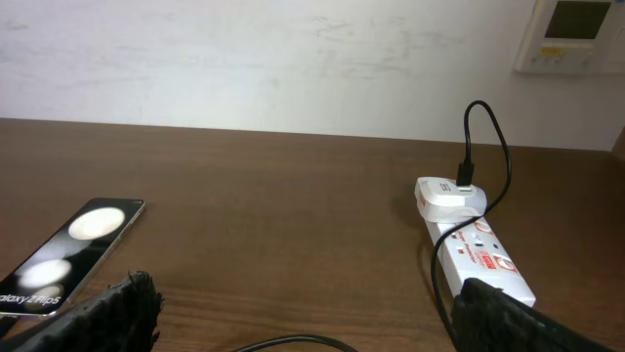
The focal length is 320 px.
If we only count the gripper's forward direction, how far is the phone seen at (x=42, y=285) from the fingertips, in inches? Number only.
5.7

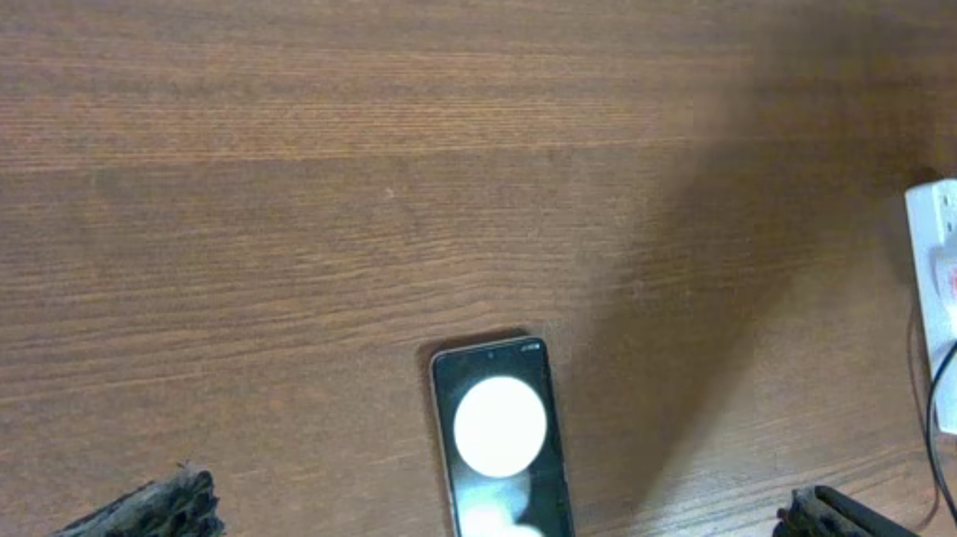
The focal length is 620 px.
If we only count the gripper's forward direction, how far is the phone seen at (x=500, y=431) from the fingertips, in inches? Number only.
8.3

